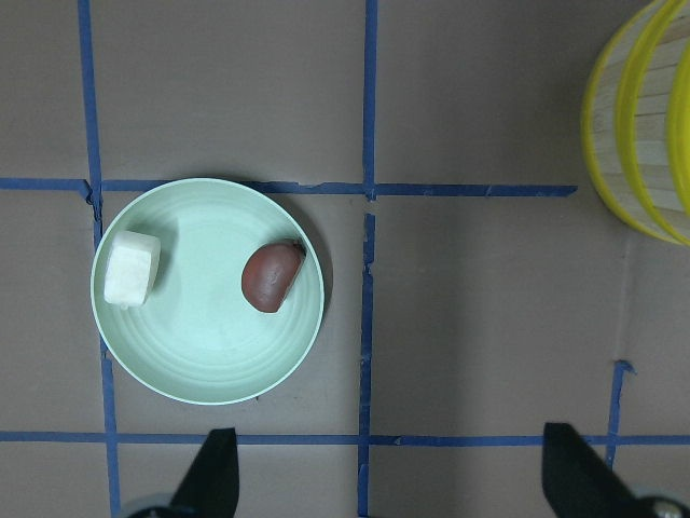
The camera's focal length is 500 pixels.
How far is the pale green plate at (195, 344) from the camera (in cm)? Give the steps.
True size ≈ 19.6 cm
Opposite edges: (103, 239), (311, 343)
Size in the image = sqrt((311 - 103)^2 + (343 - 239)^2) = 233 px
Distance from the camera = focal length * true size / size in the image = 500 * 19.6 / 233 = 42.1 cm
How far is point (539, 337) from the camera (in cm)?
46.5
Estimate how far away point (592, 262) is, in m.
0.455
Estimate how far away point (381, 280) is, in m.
0.456
